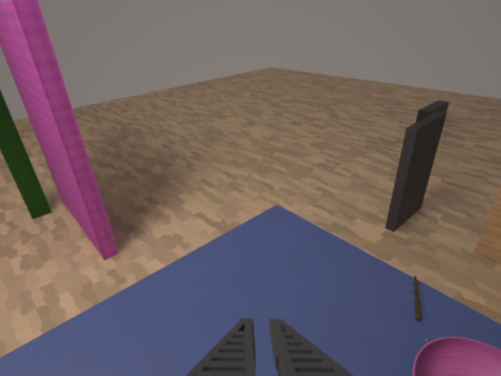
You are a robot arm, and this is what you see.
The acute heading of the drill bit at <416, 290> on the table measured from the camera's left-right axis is 69 deg.
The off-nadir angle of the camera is 60 deg.
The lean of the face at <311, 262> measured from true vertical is 90 deg.
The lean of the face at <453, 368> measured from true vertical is 60 deg.
